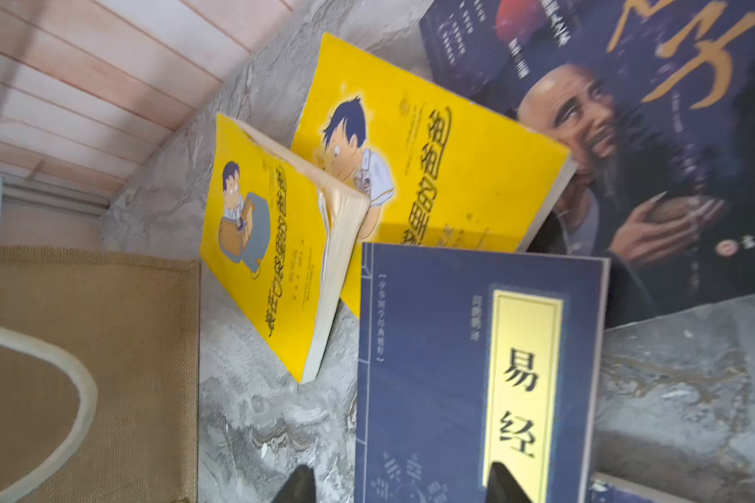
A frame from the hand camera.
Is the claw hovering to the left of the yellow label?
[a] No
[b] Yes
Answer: b
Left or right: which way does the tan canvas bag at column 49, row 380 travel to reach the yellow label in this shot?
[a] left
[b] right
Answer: b
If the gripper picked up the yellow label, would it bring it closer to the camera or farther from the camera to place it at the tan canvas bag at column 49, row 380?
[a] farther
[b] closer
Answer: a
